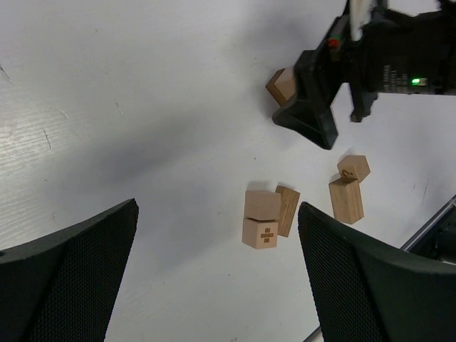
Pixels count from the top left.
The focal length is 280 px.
Operator: With the gripper not moving, is it right or left that the block at <290, 196> must go in the image to align with it?
Robot: left
Operator: Does the plain cube at <261, 203> lie within 10 cm of the gripper's fingertips in a direct line?
Robot: no
Operator: With a reach of 8.2 cm from the fingertips, would the gripper be able to touch the small cube at <258, 233> without moving the arm?
Robot: no
Operator: Would advancing the gripper 22 cm along its pointing direction carry the fingertips beyond the point level with the block at <290, 196>?
Robot: yes
